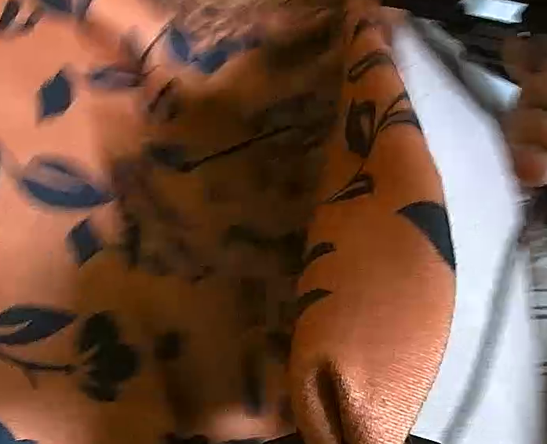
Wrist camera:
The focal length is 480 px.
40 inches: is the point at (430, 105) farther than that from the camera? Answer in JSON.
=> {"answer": false}
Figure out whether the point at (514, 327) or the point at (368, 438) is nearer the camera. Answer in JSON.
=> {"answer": "point at (368, 438)"}
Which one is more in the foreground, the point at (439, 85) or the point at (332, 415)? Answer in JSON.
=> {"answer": "point at (332, 415)"}
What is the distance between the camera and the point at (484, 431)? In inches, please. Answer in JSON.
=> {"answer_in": 16.4}
